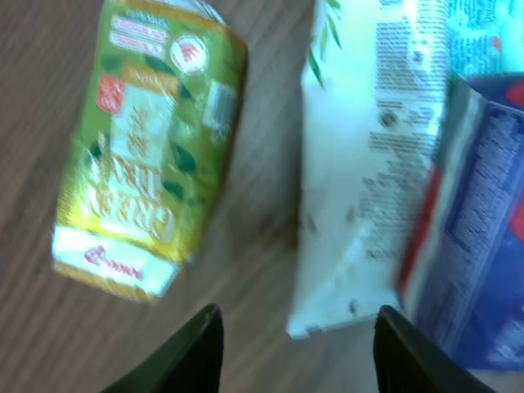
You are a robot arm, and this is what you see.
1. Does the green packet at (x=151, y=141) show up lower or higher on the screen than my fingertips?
In the photo, the green packet at (x=151, y=141) appears higher than the fingertips.
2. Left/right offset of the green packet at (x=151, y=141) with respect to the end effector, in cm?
My estimate is 6.6 centimetres left.
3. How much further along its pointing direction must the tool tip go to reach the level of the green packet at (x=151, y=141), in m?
0.081 metres or so.
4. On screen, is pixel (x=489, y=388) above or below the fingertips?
In the 2D image, pixel (x=489, y=388) is below the fingertips.
